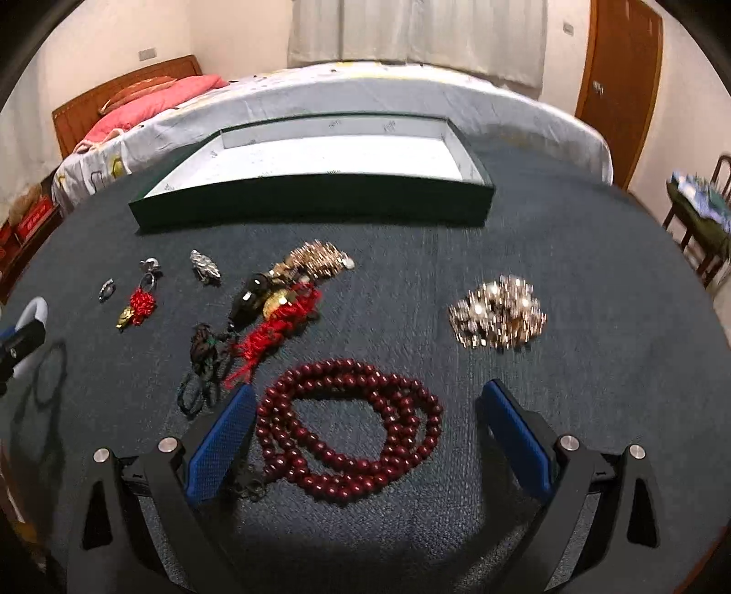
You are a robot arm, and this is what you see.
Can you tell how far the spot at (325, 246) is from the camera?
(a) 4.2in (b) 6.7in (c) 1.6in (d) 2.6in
(b)
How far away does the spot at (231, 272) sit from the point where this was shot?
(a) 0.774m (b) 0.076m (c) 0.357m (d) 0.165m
(d)
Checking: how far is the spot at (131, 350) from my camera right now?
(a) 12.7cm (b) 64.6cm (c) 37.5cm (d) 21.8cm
(a)
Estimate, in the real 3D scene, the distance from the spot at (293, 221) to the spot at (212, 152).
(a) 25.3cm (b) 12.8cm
(a)
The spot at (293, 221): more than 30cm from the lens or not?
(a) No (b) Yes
(a)
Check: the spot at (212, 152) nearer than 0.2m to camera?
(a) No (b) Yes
(a)
